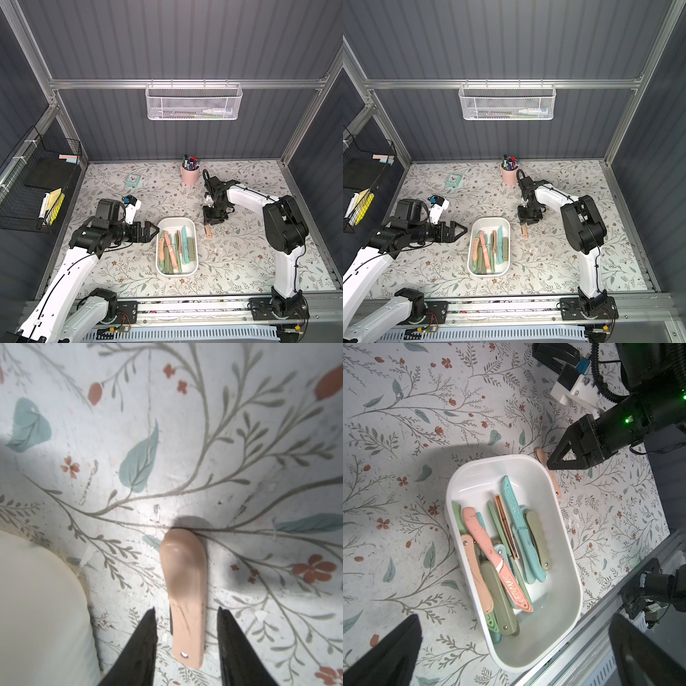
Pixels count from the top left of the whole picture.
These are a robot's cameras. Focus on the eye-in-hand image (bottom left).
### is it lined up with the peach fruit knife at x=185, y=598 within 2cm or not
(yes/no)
Yes.

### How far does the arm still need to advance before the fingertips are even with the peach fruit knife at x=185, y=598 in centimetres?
The peach fruit knife at x=185, y=598 is 0.7cm ahead.

